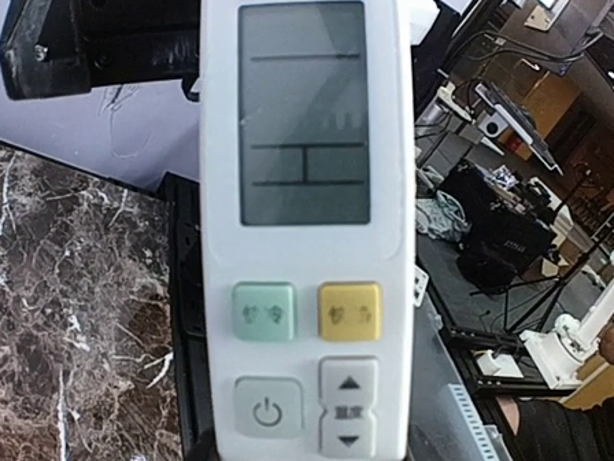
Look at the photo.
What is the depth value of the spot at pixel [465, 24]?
about 66.1 cm
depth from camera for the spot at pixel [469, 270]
about 327.0 cm
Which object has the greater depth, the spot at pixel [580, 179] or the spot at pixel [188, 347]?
the spot at pixel [580, 179]
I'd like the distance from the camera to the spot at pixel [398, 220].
about 7.6 cm
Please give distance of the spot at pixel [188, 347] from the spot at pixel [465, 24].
about 61.2 cm
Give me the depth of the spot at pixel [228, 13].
about 7.3 cm
